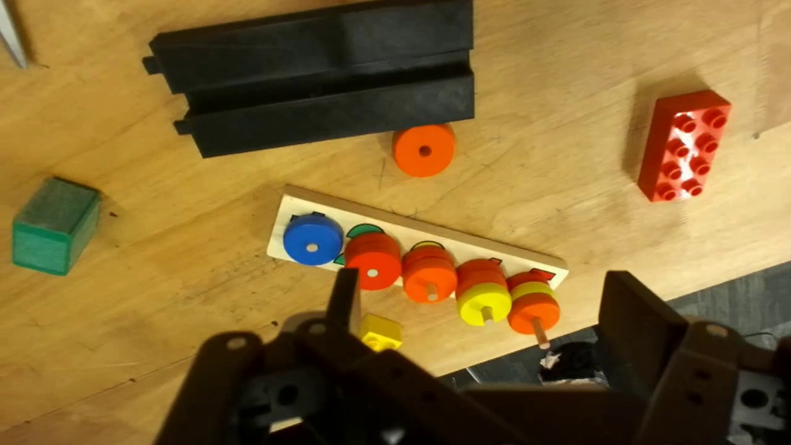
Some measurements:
<question>camera to the green block at x=56, y=225 distance pls
(in millimetres) Number only.</question>
<answer>245</answer>
<question>I'm wondering how far the yellow brick at x=380, y=332 is from the red brick at x=686, y=148. (in millimetres) Number only.</question>
<answer>241</answer>
<question>Find the distance between the wooden board at x=404, y=230 and the camera. (in millimetres) Number only.</question>
<answer>300</answer>
<question>Sanity check: how long is the red brick at x=686, y=148 really (millimetres)? Number only.</question>
<answer>66</answer>
